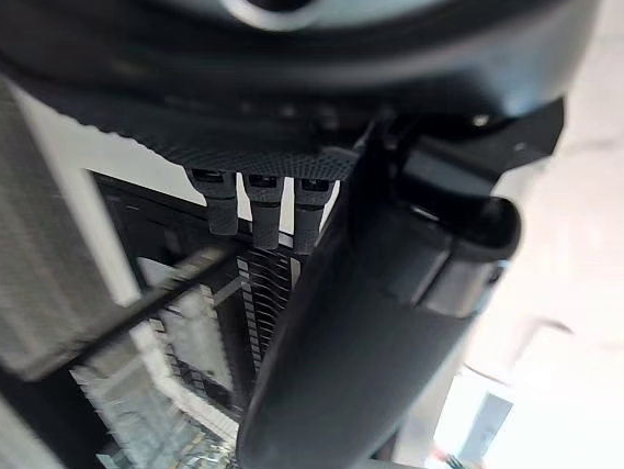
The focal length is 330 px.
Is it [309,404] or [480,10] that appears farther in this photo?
[309,404]

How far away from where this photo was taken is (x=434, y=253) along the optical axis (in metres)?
0.049

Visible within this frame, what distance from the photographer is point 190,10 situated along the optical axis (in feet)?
0.142

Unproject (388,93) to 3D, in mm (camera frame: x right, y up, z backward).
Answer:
(11, 20, -49)

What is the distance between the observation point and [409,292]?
0.171ft

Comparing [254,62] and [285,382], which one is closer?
[254,62]

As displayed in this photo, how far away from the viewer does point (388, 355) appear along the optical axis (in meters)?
0.058

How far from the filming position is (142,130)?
6.2 cm

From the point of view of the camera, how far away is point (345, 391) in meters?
0.063

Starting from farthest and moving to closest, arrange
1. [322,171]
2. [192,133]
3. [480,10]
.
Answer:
[322,171], [192,133], [480,10]

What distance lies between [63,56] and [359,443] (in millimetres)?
84

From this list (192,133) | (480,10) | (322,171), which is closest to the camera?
(480,10)

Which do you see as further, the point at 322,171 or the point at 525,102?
the point at 322,171

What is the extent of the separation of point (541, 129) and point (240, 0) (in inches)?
1.97

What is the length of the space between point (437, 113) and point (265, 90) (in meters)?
0.026

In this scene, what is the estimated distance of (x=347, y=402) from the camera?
64 mm

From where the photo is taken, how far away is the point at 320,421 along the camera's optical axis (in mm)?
67

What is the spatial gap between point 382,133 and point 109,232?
0.939 meters

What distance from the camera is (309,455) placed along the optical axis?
0.232ft

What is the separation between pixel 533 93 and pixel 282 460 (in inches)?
3.39

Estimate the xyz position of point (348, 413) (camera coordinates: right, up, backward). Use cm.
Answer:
(0.7, -3.6, -6.5)

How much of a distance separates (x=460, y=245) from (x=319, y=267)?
0.082ft

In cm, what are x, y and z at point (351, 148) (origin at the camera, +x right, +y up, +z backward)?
(0.7, 1.6, -6.2)
